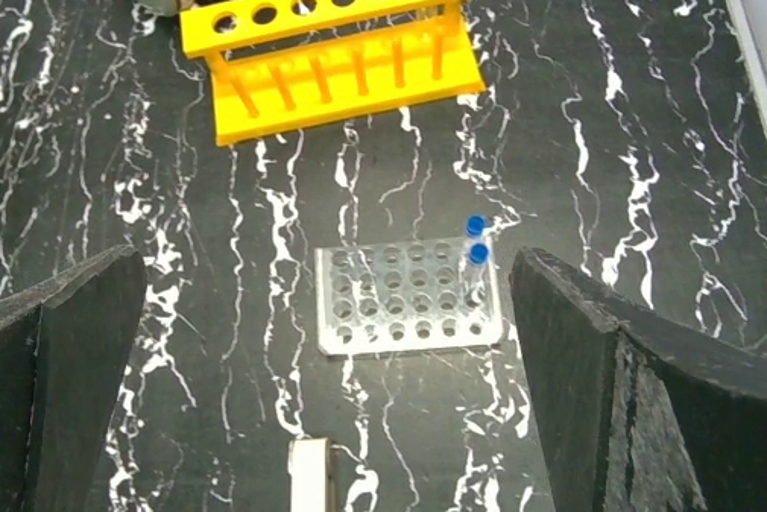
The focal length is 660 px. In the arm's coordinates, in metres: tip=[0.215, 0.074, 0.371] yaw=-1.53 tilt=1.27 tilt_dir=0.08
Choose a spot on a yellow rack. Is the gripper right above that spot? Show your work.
Yellow rack: at (391, 67)
Where the gripper would land: (412, 399)
Offset right in the picture ≈ -0.006 m
Offset up in the picture ≈ 0.273 m
Picture right, in the arm's axes = (cos(yaw), sin(yaw)) = (cos(-1.53), sin(-1.53)) = (0.041, -0.999)
Picture up, in the arm's axes = (-sin(yaw), cos(yaw)) = (0.999, 0.041)
Move = offset right * picture right + offset up * picture up = -0.006 * (0.041, -0.999) + 0.273 * (0.999, 0.041) = (0.272, 0.017) m
New position = tip + move = (0.215, 0.074) + (0.272, 0.017) = (0.487, 0.091) m
Distance to move = sqrt(0.272^2 + 0.017^2) = 0.273 m
Lined up (within 0.02 m)? 0.273 >= 0.02, so no
